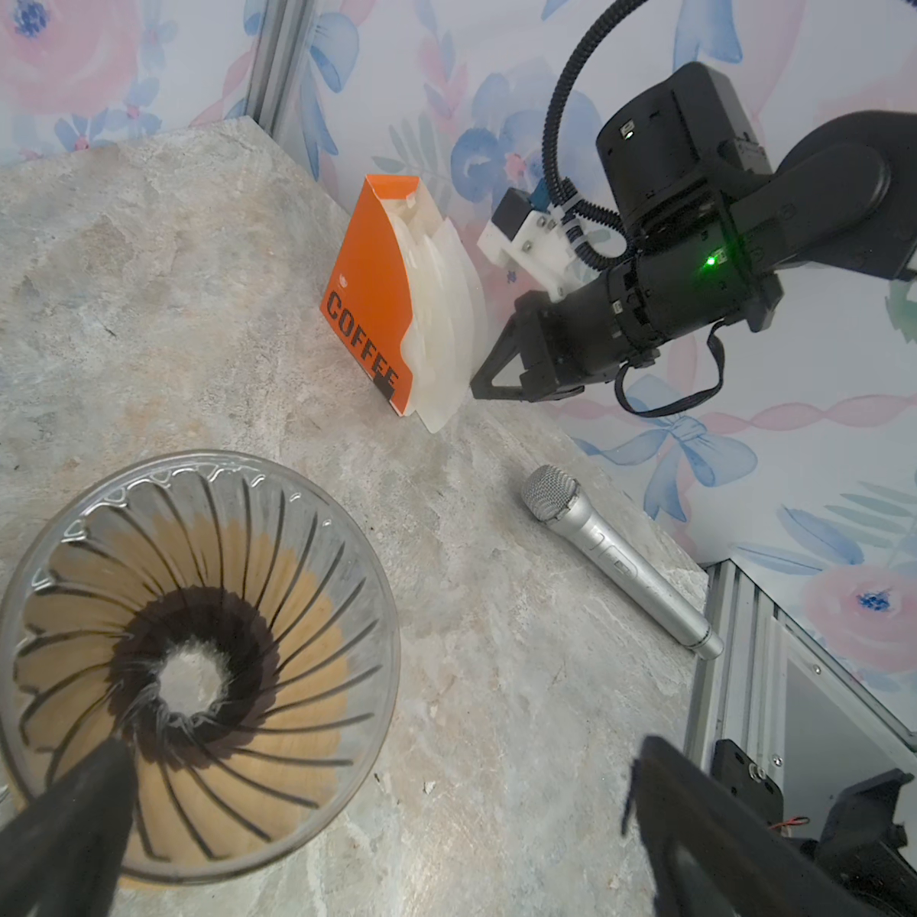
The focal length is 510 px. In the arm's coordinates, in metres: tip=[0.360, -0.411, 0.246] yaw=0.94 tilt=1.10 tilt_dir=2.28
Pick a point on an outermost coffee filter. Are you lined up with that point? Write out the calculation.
Outermost coffee filter: pixel (445, 318)
Going straight down, the gripper lands at: (283, 791)
Error right in the image ≈ 0.117 m
Error up in the image ≈ 0.307 m
Image right, in the arm's axes = (cos(yaw), sin(yaw)) = (cos(0.94), sin(0.94)) = (0.590, 0.808)
Image up, in the arm's axes = (-sin(yaw), cos(yaw)) = (-0.808, 0.590)
Move = error right · image right + error up · image up = 0.117 · (0.590, 0.808) + 0.307 · (-0.808, 0.590) = (-0.179, 0.276) m
New position = tip + move = (0.360, -0.411) + (-0.179, 0.276) = (0.181, -0.135) m
Length of the move = √((-0.179)² + 0.276²) = 0.329 m
Lined up (within 0.02 m)? 0.329 ≥ 0.02, so no
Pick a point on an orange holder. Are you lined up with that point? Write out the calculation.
Orange holder: pixel (371, 302)
Going straight down, the gripper lands at: (283, 791)
Error right in the image ≈ 0.066 m
Error up in the image ≈ 0.335 m
Image right, in the arm's axes = (cos(yaw), sin(yaw)) = (cos(0.94), sin(0.94)) = (0.590, 0.808)
Image up, in the arm's axes = (-sin(yaw), cos(yaw)) = (-0.808, 0.590)
Move = error right · image right + error up · image up = 0.066 · (0.590, 0.808) + 0.335 · (-0.808, 0.590) = (-0.232, 0.251) m
New position = tip + move = (0.360, -0.411) + (-0.232, 0.251) = (0.128, -0.160) m
Length of the move = √((-0.232)² + 0.251²) = 0.342 m
Lined up (within 0.02 m)? 0.342 ≥ 0.02, so no
